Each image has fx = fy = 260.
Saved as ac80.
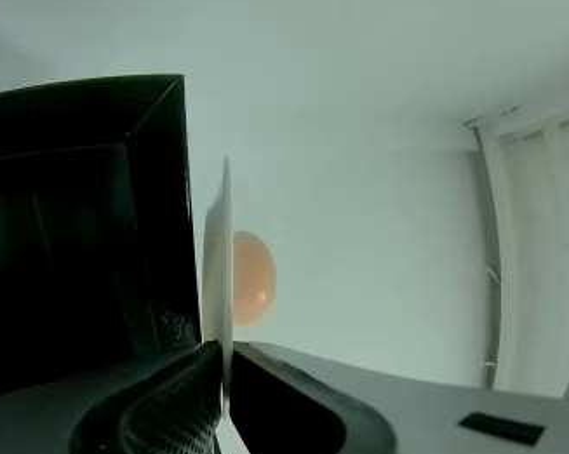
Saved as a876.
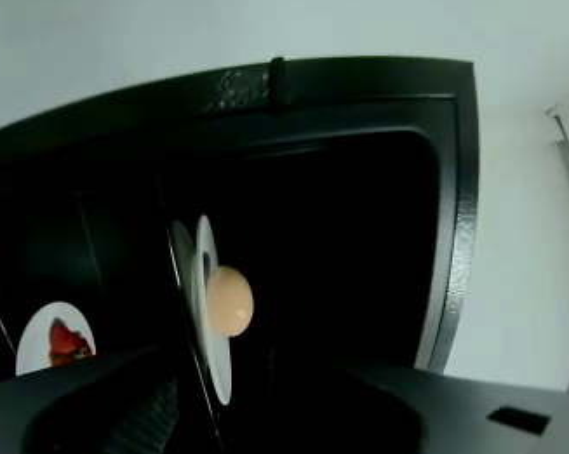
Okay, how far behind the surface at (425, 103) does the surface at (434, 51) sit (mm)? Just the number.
494
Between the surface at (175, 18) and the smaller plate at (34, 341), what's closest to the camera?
smaller plate at (34, 341)
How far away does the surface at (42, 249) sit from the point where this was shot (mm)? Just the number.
325
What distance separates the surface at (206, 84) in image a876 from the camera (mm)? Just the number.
99
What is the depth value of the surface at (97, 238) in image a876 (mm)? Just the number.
369
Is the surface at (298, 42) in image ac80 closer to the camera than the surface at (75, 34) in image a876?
no
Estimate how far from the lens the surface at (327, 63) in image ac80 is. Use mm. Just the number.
669
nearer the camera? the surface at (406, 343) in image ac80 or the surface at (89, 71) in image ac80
surface at (89, 71) in image ac80
